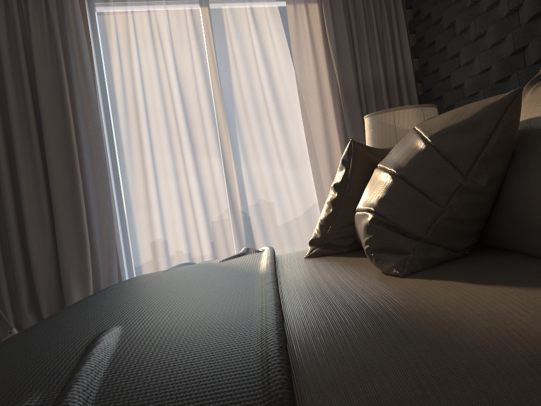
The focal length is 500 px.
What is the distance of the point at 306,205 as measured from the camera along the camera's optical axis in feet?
13.0

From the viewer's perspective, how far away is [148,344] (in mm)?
868

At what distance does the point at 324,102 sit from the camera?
154 inches

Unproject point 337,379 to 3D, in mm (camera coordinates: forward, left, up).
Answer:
(676, -90, -238)

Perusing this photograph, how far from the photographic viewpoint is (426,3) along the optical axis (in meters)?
3.48

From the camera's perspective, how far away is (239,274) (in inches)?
57.5

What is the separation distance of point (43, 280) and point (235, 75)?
193 cm

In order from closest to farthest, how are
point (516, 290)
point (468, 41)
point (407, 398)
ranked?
point (407, 398) < point (516, 290) < point (468, 41)

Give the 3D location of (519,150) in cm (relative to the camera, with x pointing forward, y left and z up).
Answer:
(115, -60, 13)

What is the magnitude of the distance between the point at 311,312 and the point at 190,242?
2.87m

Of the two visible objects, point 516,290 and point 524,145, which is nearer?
point 516,290

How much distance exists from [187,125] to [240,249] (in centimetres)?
100

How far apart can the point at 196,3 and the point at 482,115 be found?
3.14 meters

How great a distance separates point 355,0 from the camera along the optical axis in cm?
402

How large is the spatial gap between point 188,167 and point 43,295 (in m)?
1.27

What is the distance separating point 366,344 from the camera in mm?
750

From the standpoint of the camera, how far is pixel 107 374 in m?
0.77

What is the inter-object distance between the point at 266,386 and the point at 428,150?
2.54 ft

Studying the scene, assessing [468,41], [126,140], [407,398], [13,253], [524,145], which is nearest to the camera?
[407,398]

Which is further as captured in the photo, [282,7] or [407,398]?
[282,7]

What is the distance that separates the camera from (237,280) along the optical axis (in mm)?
1369

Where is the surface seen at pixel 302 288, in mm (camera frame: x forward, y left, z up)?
(1205, -76, -204)

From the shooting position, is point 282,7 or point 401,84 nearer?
point 401,84
